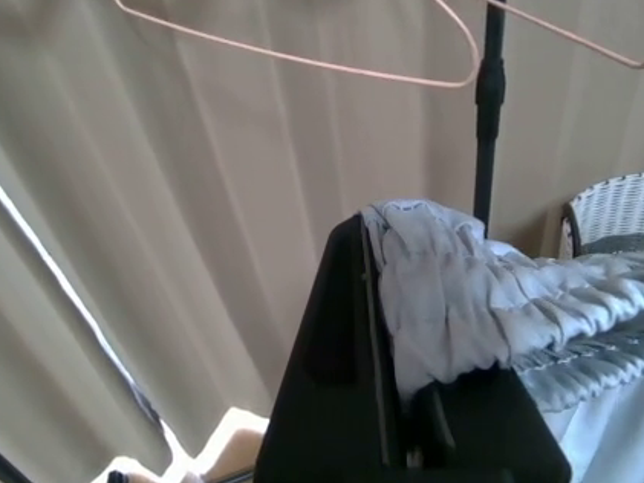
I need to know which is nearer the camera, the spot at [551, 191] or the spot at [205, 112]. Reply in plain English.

The spot at [205, 112] is closer.

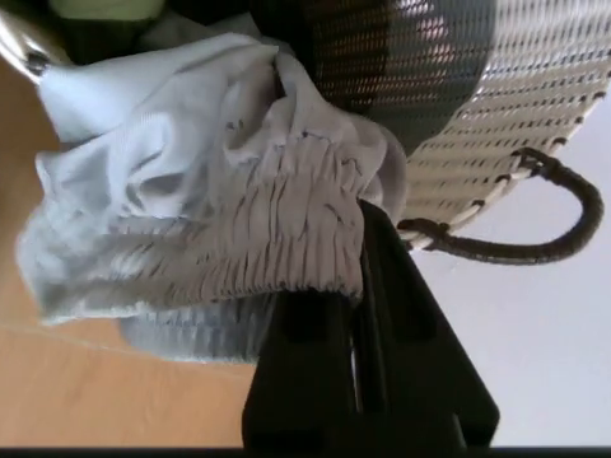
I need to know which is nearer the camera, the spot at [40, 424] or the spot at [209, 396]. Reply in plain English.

The spot at [40, 424] is closer.

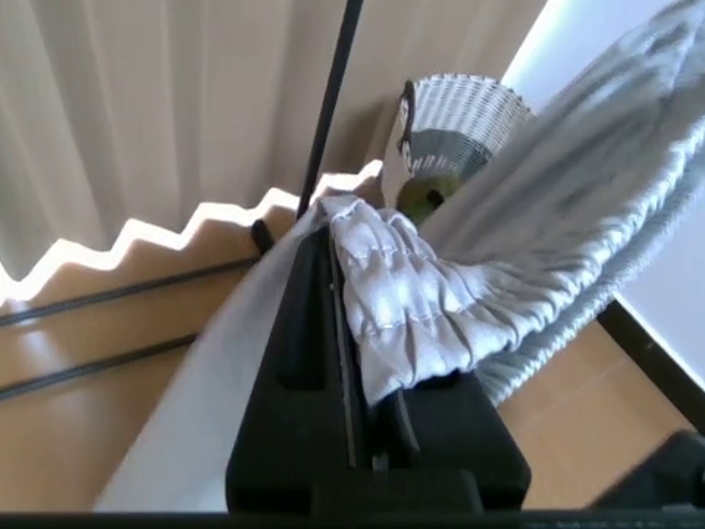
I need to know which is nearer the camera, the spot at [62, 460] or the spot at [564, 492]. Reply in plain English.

The spot at [62, 460] is closer.

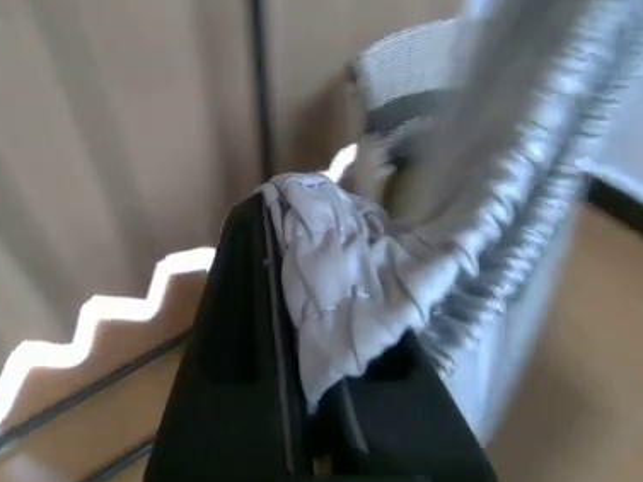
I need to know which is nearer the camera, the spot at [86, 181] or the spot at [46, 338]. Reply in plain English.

The spot at [86, 181] is closer.

